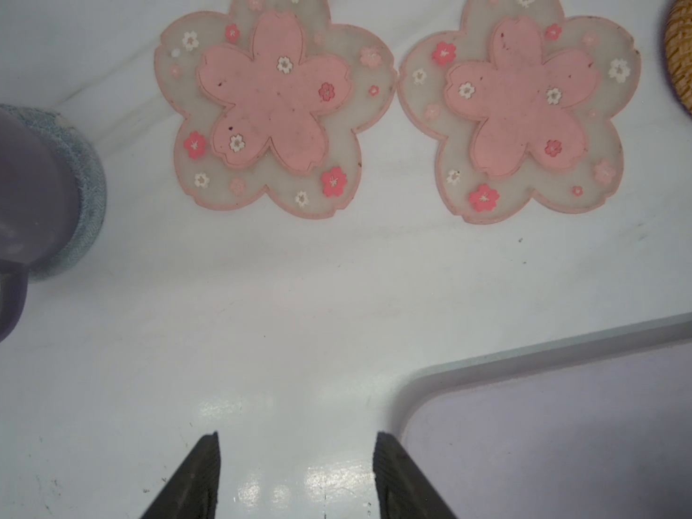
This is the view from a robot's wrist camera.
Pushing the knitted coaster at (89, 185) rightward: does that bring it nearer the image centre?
Yes
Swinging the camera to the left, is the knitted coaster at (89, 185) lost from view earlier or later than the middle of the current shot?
Later
